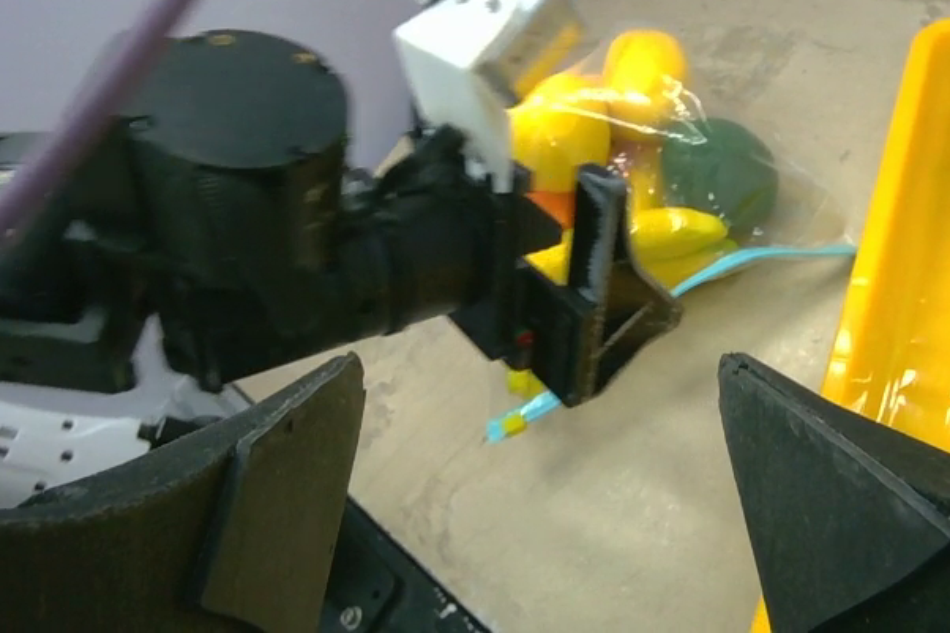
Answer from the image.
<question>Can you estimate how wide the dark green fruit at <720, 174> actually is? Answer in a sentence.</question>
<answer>The breadth of the dark green fruit at <720, 174> is about 8.0 cm.</answer>
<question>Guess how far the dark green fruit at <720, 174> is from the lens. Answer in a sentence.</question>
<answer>The dark green fruit at <720, 174> has a depth from the camera of 41.4 cm.</answer>
